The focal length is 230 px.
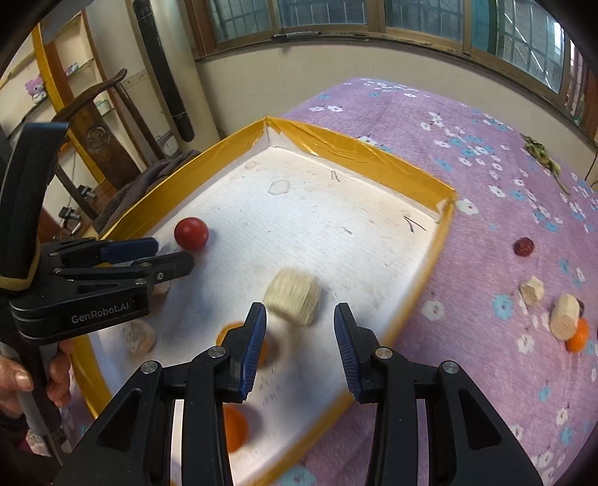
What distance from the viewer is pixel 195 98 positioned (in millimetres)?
1334

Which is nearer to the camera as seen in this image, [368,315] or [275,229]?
[368,315]

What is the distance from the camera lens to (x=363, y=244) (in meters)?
0.18

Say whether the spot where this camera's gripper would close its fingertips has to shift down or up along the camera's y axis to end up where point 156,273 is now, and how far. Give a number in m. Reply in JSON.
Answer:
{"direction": "up", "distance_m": 0.021}

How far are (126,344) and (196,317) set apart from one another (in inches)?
3.10

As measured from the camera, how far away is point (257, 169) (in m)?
0.25

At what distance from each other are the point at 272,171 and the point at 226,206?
6.5cm

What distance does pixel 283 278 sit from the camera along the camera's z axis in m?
0.14

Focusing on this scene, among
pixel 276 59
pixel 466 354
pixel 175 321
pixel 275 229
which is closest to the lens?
pixel 466 354

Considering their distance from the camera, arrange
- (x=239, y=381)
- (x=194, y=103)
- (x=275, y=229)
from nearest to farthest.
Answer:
(x=239, y=381) < (x=275, y=229) < (x=194, y=103)

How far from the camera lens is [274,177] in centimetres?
23.7

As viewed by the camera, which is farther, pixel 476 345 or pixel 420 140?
pixel 420 140

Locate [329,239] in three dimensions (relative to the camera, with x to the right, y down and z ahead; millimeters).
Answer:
(26, -8, 188)

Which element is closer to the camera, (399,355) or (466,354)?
(399,355)

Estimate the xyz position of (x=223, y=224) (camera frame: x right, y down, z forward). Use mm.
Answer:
(-70, -23, 207)

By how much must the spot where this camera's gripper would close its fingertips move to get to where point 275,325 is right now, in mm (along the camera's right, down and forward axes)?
(-16, 16, 23)

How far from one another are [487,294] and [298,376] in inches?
6.44

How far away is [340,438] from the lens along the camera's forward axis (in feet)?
0.34

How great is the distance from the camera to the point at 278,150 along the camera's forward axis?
0.27 metres

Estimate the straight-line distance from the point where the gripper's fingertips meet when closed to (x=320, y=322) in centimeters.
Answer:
2.9

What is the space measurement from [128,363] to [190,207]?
168 millimetres

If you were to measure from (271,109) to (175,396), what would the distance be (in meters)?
1.70

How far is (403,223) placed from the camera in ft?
0.62

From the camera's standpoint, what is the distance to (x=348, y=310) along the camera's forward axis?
0.357 feet

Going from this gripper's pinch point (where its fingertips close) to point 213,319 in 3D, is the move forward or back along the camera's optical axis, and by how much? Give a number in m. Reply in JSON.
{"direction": "forward", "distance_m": 0.028}

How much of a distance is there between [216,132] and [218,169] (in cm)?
178.5

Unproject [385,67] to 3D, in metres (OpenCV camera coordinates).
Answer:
(0.440, -0.906, 0.817)
